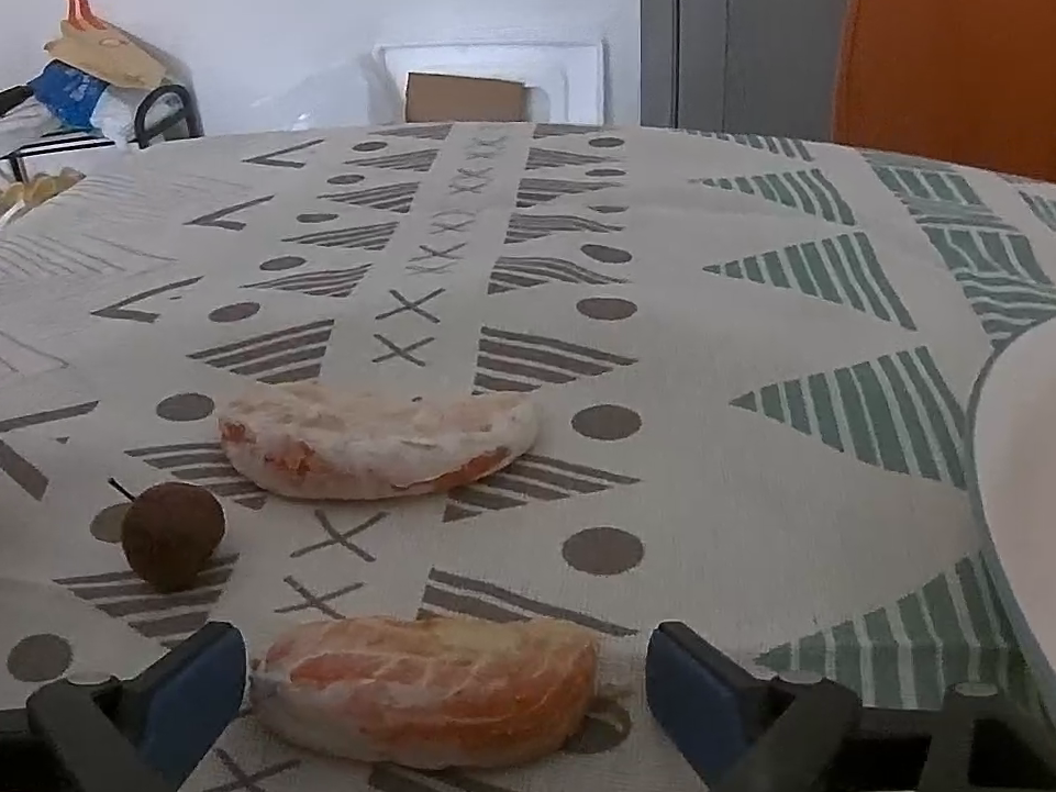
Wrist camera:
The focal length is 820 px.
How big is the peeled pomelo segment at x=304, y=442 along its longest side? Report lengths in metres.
0.081
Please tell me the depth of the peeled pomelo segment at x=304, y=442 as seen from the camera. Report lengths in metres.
0.195
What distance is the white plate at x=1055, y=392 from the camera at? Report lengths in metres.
0.169
